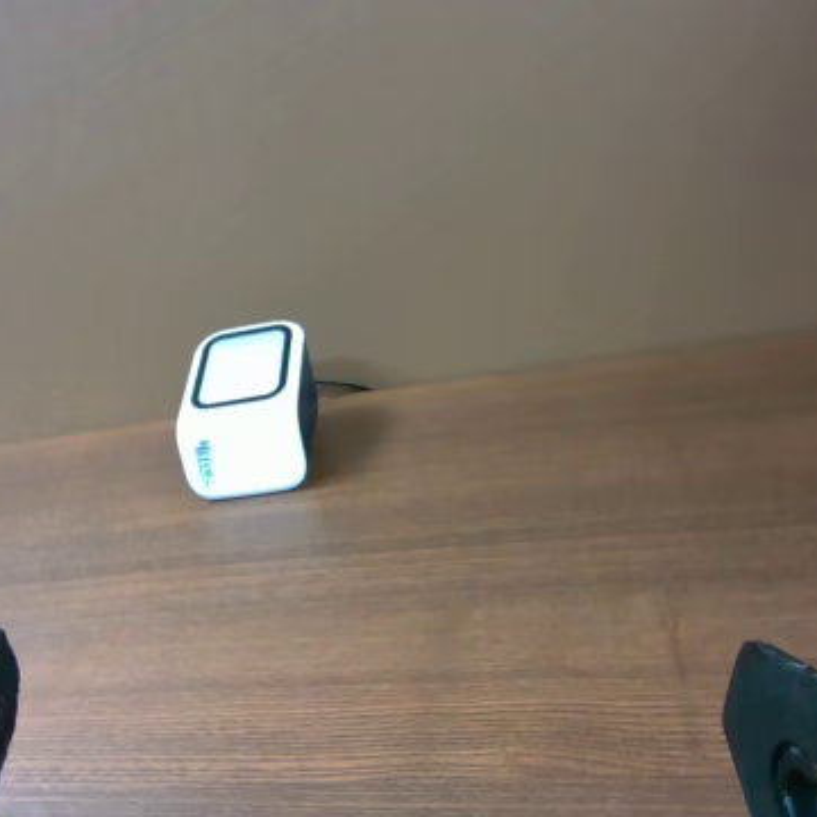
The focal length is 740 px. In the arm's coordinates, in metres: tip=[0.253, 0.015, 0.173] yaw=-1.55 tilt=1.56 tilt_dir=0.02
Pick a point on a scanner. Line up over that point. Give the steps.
Scanner: pixel (246, 414)
Spot straight below the gripper: below the image
Error right in the image ≈ -0.115 m
Error up in the image ≈ 0.378 m
Image right, in the arm's axes = (cos(yaw), sin(yaw)) = (cos(-1.55), sin(-1.55)) = (0.021, -1.000)
Image up, in the arm's axes = (-sin(yaw), cos(yaw)) = (1.000, 0.021)
Move = error right × image right + error up × image up = -0.115 × (0.021, -1.000) + 0.378 × (1.000, 0.021) = (0.376, 0.123) m
New position = tip + move = (0.253, 0.015) + (0.376, 0.123) = (0.629, 0.138) m
Length of the move = √(0.376² + 0.123²) = 0.396 m
Lined up to begin with (within 0.02 m)? 0.396 ≥ 0.02, so no
